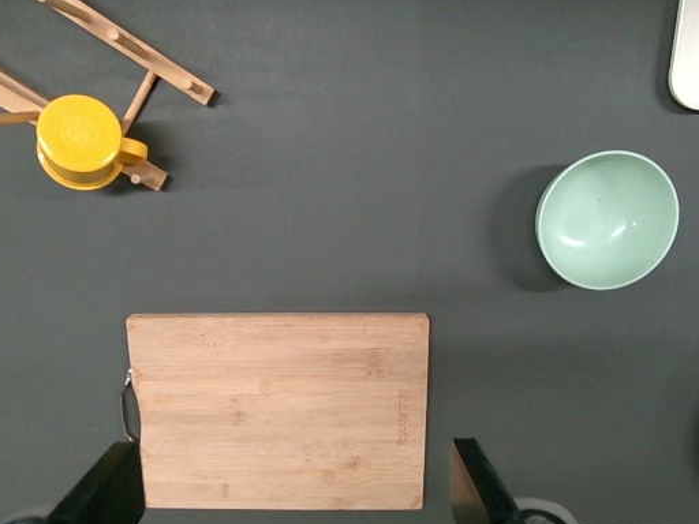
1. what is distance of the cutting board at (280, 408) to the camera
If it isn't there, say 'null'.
I'd say 23.2 inches.
